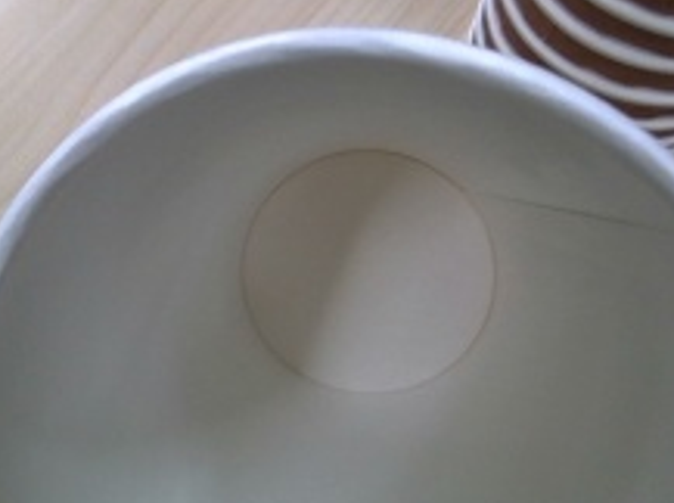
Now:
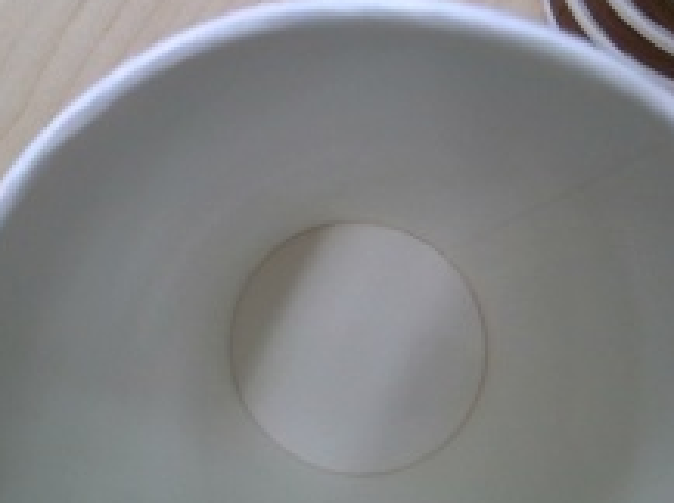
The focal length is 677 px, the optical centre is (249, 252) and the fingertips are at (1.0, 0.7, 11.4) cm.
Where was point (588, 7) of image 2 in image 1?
[542, 37]
